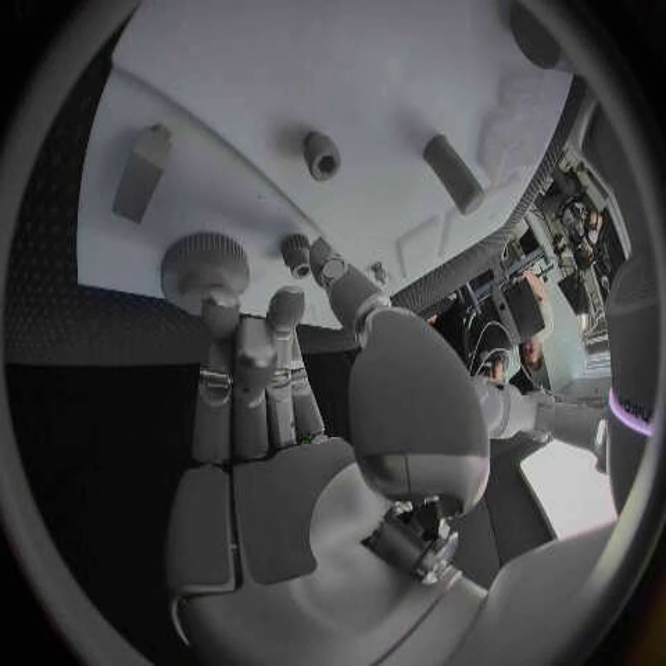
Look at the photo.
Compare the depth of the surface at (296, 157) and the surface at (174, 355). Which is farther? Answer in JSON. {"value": "surface at (174, 355)"}
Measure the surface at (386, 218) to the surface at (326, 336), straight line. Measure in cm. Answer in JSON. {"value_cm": 30.3}
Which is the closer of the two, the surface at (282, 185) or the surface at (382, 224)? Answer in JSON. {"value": "surface at (282, 185)"}
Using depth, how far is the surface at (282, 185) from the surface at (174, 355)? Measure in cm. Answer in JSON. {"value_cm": 22.1}
